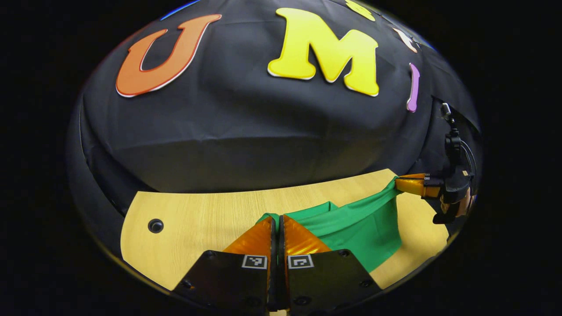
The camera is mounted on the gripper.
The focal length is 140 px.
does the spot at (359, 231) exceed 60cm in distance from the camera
No
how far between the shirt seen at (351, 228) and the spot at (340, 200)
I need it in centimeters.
12.9cm
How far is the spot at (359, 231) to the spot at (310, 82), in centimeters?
40.4cm
